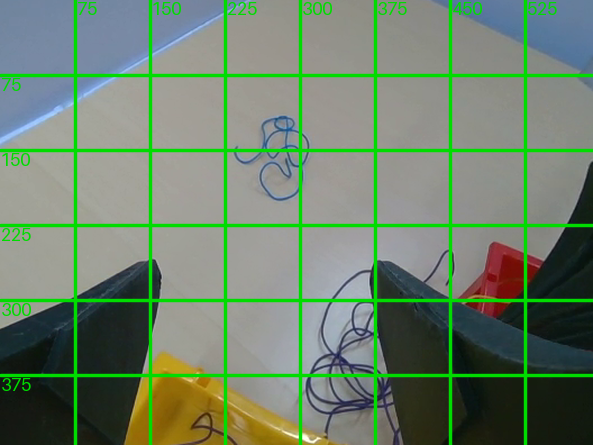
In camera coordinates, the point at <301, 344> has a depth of thirty-seven centimetres.
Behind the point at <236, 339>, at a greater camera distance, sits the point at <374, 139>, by fourteen centimetres.
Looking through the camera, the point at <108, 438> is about ten centimetres away.
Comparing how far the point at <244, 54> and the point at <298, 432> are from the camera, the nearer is the point at <298, 432>.
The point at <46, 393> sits eight centimetres from the camera.
